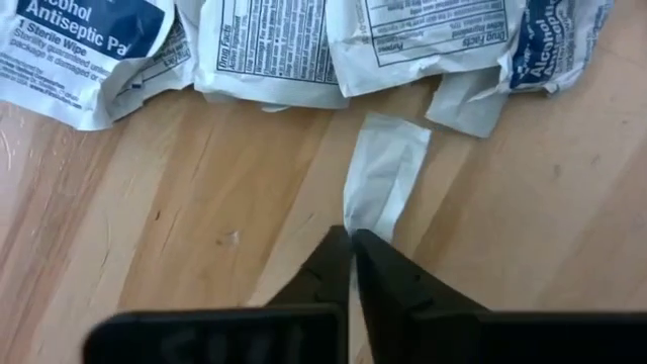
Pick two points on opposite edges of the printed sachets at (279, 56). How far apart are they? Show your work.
Physical span ≈ 3.3 cm
Opposite edges: (201, 56), (330, 56)
Apparent span = 330 − 201 = 129 px
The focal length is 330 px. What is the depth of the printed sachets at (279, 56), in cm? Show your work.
Depth = focal length × physical span / apparent span = 330 × 3.3 / 129 = 8.4 cm
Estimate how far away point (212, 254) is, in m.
0.111
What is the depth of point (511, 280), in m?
0.110
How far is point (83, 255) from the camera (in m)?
0.113
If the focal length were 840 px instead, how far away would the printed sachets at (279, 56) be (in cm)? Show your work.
Depth = focal length × physical span / apparent span = 840 × 3.3 / 129 = 21.5 cm
